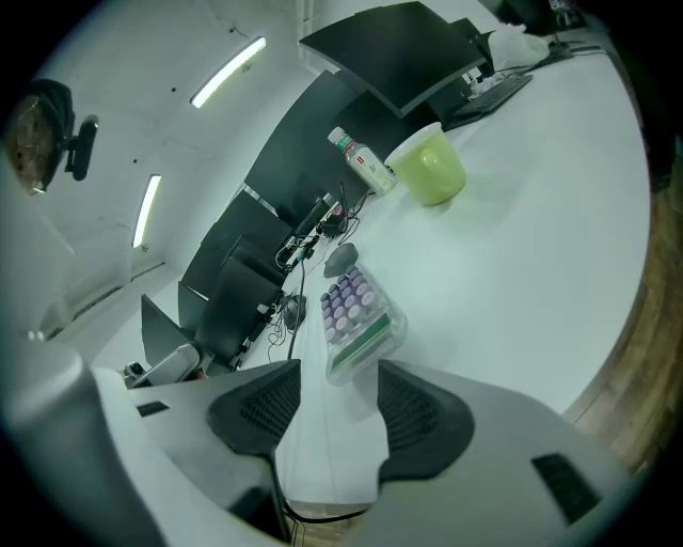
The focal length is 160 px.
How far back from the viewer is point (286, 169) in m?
0.592

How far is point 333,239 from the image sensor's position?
50.4 cm

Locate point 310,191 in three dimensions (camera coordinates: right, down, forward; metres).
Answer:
(-0.138, -0.391, 0.644)

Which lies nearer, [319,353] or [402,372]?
[402,372]

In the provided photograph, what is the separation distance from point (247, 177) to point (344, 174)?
52.6 centimetres

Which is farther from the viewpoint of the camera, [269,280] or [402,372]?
[269,280]

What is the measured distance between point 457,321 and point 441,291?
0.034m

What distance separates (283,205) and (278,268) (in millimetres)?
312

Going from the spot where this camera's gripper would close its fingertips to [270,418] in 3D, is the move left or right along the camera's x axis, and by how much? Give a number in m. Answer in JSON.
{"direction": "left", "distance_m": 0.028}

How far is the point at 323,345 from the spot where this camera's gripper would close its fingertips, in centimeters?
12.2

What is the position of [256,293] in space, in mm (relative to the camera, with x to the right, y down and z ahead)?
(-333, 48, 587)

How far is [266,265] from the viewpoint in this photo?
59.5cm

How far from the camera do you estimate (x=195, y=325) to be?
66.8cm

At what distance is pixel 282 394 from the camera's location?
0.073 metres

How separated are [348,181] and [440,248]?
0.410 m

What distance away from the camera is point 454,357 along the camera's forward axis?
0.310 feet

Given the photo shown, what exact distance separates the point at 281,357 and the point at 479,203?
40.9cm

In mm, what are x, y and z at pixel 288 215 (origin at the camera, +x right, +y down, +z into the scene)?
(-259, -322, 735)

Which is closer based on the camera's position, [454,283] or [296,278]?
[454,283]

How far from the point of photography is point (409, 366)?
0.077m

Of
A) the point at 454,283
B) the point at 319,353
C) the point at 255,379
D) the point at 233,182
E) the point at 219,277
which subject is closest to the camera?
the point at 255,379

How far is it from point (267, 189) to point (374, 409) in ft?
2.800

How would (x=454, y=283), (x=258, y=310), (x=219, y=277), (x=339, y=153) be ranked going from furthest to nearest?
(x=258, y=310) → (x=219, y=277) → (x=339, y=153) → (x=454, y=283)

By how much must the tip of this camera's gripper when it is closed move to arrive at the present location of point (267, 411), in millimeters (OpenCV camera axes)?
(-28, 9, -47)

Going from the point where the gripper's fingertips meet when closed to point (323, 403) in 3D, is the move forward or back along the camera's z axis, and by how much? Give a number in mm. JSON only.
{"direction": "forward", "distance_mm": 47}

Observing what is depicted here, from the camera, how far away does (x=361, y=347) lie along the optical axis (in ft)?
0.418

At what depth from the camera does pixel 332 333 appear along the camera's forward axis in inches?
6.61
